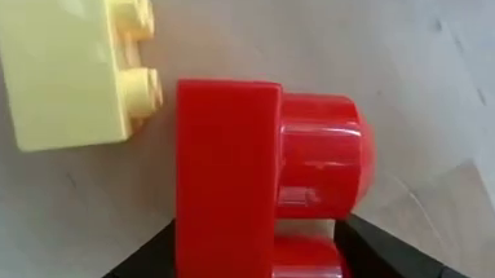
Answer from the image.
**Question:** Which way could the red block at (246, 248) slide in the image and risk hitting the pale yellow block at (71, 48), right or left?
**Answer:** Left.

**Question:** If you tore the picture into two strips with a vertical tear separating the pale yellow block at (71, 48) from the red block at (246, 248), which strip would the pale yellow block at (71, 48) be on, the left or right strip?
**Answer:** Left.

